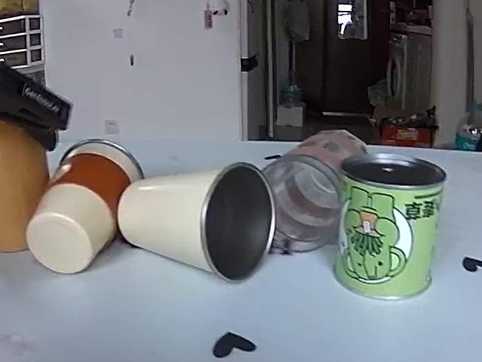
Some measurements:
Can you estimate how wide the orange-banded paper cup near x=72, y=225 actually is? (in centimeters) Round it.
Close to 6 cm.
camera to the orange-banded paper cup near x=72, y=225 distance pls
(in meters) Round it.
That's 0.35 m.
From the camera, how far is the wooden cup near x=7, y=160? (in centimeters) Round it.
Approximately 38 cm.
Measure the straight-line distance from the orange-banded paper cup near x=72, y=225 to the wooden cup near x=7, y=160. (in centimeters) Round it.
About 10 cm.
